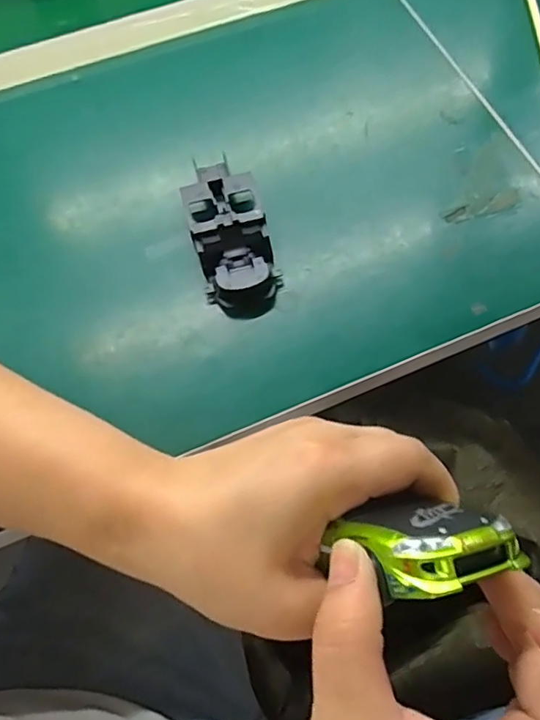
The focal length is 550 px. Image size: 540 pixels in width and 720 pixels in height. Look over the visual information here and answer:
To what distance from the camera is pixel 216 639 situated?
0.40 meters

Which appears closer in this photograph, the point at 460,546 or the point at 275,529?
the point at 460,546

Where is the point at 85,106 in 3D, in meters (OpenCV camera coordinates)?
(-0.134, -0.186, 0.429)

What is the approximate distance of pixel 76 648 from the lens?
40.3 centimetres

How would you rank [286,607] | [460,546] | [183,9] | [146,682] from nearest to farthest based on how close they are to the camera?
[460,546] → [286,607] → [146,682] → [183,9]

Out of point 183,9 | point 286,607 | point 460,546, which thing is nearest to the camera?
point 460,546

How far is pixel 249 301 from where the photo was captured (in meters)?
0.31

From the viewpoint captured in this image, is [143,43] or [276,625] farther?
[143,43]

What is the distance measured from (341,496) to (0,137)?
39.3 centimetres

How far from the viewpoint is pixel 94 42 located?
1.434 ft

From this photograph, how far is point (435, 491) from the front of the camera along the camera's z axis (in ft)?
0.67

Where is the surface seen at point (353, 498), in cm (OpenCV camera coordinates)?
(3.0, 4.9, 19.2)

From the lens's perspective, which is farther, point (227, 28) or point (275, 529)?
point (227, 28)

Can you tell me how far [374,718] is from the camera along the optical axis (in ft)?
0.48

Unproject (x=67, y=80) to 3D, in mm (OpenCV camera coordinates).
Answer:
(-140, -194, 409)

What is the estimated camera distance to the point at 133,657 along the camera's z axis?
399 mm

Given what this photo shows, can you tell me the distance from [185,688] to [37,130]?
16.60 inches

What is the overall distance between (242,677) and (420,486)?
0.27 meters

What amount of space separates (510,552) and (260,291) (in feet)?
0.62

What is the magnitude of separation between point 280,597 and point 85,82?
38.0 cm

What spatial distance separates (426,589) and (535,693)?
5.1 cm

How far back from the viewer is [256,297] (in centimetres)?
31.0

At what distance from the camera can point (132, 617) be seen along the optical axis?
41.0 cm
